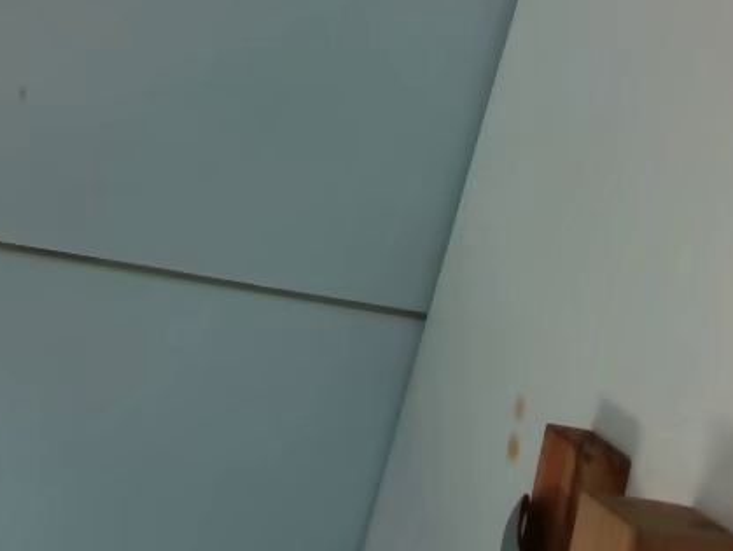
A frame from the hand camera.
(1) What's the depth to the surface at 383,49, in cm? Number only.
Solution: 48.8
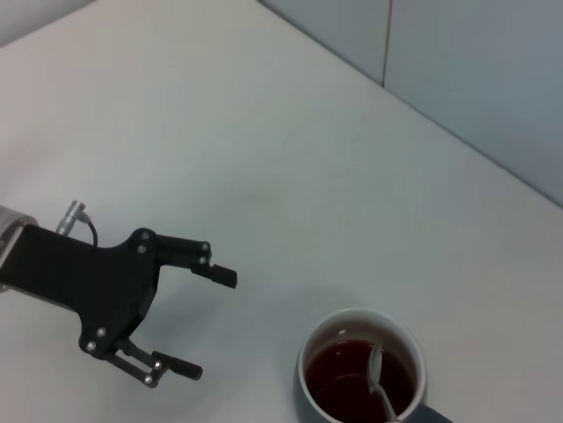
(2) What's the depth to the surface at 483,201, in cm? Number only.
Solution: 51.3
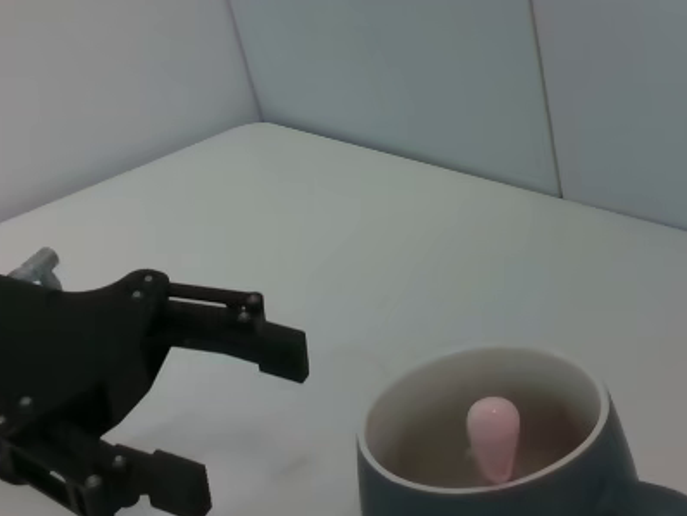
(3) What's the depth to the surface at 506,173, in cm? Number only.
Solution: 71.4
